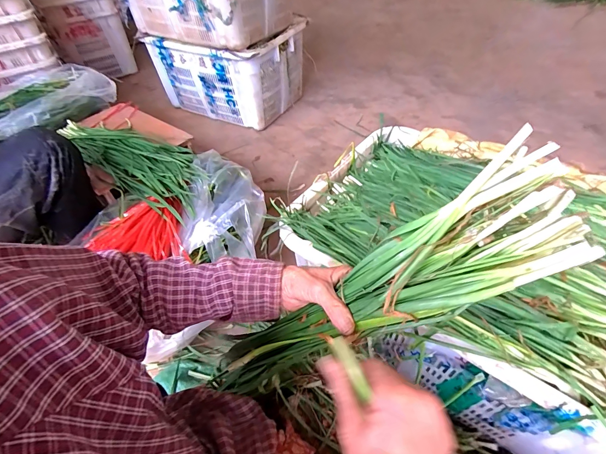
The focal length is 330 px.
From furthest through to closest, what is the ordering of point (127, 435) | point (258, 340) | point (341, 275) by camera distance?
point (258, 340)
point (341, 275)
point (127, 435)

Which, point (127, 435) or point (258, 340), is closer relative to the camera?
point (127, 435)

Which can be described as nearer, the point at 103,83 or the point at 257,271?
the point at 257,271

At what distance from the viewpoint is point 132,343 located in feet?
0.981

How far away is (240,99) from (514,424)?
1425mm

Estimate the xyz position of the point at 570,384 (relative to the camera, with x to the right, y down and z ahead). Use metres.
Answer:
(0.343, 0.203, 0.420)

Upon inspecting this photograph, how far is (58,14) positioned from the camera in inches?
60.49

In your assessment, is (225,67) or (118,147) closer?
(118,147)

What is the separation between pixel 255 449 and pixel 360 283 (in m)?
0.252

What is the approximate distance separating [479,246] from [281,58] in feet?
4.445

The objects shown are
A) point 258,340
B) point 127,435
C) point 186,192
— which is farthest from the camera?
point 186,192

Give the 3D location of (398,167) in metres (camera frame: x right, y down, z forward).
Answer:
(0.223, -0.139, 0.768)

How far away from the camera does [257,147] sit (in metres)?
1.485

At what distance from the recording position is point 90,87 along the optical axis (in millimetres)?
1167

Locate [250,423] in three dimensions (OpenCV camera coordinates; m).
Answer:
(-0.070, 0.262, 0.426)

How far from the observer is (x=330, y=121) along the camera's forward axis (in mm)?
1573

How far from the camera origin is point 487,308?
1.620ft

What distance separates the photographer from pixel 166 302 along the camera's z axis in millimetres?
390

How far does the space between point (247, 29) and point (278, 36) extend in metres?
0.179

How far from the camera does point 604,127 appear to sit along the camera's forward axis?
1.512 m

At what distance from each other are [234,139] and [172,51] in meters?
0.423

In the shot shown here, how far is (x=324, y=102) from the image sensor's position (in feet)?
5.744

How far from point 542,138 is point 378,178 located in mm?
997
